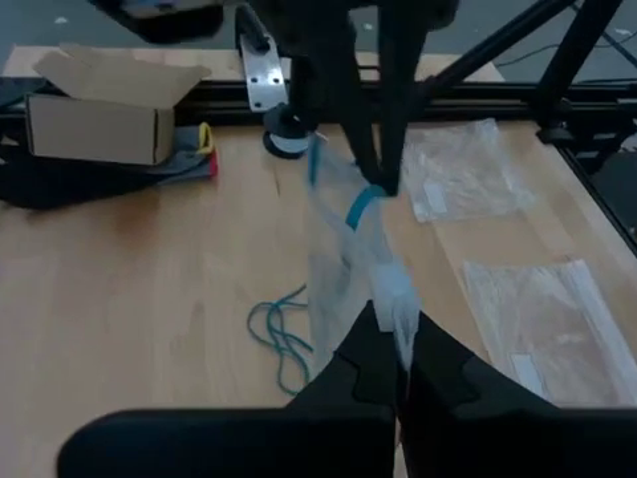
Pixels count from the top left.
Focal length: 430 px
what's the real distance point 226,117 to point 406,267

approx. 30.1 centimetres

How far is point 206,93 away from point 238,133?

approx. 7.4 centimetres

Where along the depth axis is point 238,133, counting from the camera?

approx. 56.3 centimetres

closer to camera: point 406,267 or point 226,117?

point 406,267

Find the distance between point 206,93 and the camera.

approx. 58.1 centimetres

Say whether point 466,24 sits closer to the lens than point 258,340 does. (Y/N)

N

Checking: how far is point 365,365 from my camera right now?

approx. 7.0 centimetres

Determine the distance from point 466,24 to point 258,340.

approx. 271.8 centimetres

